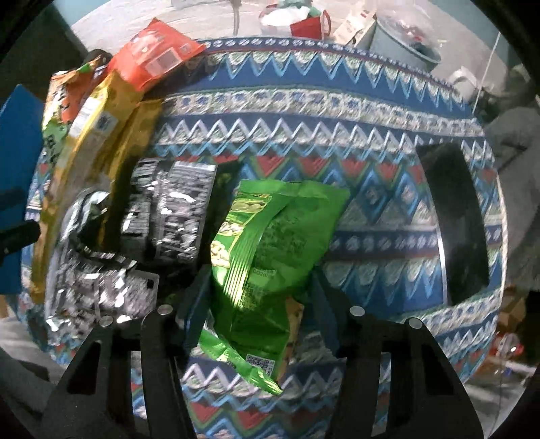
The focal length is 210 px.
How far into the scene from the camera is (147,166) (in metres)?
0.13

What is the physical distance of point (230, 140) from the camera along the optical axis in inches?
6.60

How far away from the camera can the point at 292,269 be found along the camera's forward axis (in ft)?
0.33

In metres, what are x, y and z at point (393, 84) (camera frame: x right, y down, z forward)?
(0.142, -0.144, 0.157)

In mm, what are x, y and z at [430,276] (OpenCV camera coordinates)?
(151, 51, 135)

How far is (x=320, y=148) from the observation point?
0.538 feet

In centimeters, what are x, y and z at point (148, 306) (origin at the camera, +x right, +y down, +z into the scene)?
(-6.1, 4.7, 9.3)

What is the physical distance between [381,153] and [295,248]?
13.1cm

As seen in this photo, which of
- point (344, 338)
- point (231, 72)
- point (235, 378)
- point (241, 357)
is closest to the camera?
point (344, 338)

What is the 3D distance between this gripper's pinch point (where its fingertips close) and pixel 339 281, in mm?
59

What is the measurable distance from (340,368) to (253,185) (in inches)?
5.81

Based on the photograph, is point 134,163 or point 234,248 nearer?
point 234,248

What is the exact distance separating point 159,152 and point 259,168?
94 mm

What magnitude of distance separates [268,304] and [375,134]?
0.17 metres

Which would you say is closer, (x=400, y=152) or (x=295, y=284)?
(x=295, y=284)

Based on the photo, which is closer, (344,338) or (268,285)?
(344,338)

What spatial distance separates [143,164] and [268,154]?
9.9 cm

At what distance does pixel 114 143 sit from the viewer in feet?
0.41

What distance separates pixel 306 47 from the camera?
0.16 meters

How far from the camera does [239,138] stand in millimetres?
167

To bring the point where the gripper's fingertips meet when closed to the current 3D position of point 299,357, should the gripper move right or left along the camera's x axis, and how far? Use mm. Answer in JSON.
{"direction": "right", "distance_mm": 26}

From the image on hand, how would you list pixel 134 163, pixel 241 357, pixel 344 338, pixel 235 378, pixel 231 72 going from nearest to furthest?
pixel 344 338
pixel 241 357
pixel 235 378
pixel 134 163
pixel 231 72

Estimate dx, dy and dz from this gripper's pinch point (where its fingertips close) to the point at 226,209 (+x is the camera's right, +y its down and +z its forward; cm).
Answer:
(-2.8, -4.4, 2.9)

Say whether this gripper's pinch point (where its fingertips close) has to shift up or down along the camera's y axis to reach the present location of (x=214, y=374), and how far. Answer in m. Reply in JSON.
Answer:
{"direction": "down", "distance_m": 0.080}

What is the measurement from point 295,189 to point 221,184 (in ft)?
0.23

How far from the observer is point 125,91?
0.376 ft

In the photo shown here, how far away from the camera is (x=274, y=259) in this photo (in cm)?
9.9
